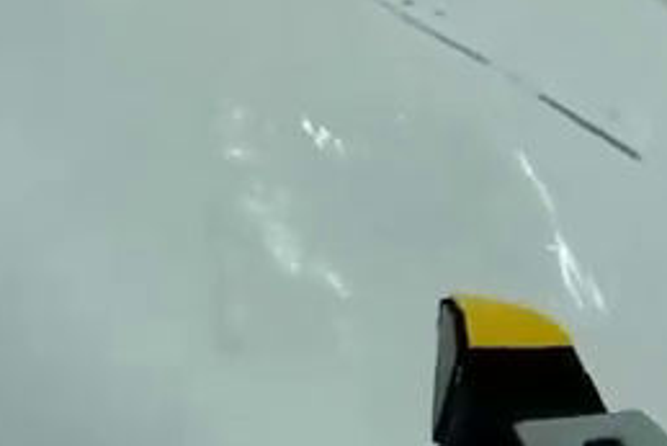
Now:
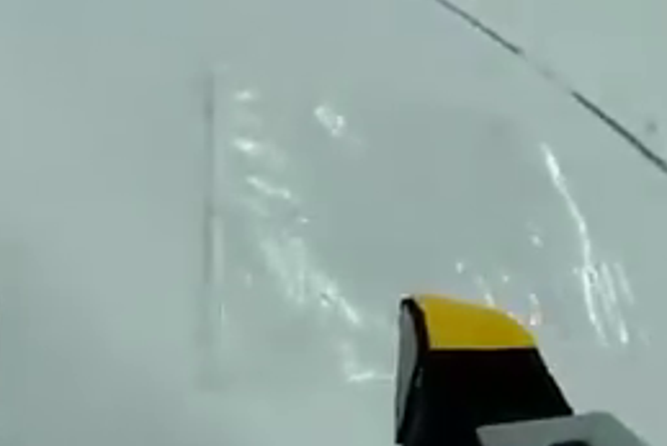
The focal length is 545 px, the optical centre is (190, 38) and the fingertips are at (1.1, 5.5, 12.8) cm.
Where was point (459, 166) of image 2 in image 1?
[436, 168]
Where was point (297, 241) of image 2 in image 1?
[295, 244]
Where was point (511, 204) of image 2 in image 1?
[493, 206]
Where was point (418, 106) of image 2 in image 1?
[395, 118]
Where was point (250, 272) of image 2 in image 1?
[253, 269]
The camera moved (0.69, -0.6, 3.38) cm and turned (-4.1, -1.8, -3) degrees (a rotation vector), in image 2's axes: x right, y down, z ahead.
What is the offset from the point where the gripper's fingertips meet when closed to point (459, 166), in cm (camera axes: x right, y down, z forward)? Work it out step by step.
Match in image 1: (436, 168)
Lens distortion: noticeable, but triangulation still works here
Without the rotation = (436, 168) rotated by (4.1, 1.8, 3) degrees = (447, 142)
Shift in y = 142 - 166 = -24 px
Pixels from centre = 142 - 38 = 104 px
Depth = (focal length · move down - pixels from centre · move ahead) / shift = (545 · (-0.6) - 104 · 3.38) / (-24) = (-327 - 351.52) / (-24) = -678.52 / (-24) = 28.3 cm
Right of the camera ≈ 15.6 cm
Down from the camera ≈ 7.4 cm
From the fingertips = (right, down, depth) - fingertips = (15.6, 7.4, 28.3) - (1.1, 5.5, 12.8) = (14.5, 1.9, 15.5) cm
Between the fingers? no
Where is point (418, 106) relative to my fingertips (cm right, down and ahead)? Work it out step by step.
Match in image 1: (395, 118)
Lens distortion: noticeable, but triangulation still works here
Without the rotation = (395, 118) rotated by (4.1, 1.8, 3) degrees = (409, 90)
Shift in y = 90 - 106 = -16 px
Pixels from centre = 90 - 38 = 52 px
Depth = (focal length · move down - pixels from centre · move ahead) / shift = (545 · (-0.6) - 52 · 3.38) / (-16) = (-327 - 175.76) / (-16) = -502.76 / (-16) = 31.4 cm
Right of the camera ≈ 14.1 cm
Down from the camera ≈ 4.2 cm
From the fingertips = (right, down, depth) - fingertips = (14.1, 4.2, 31.4) - (1.1, 5.5, 12.8) = (13.0, -1.3, 18.6) cm
Between the fingers? no
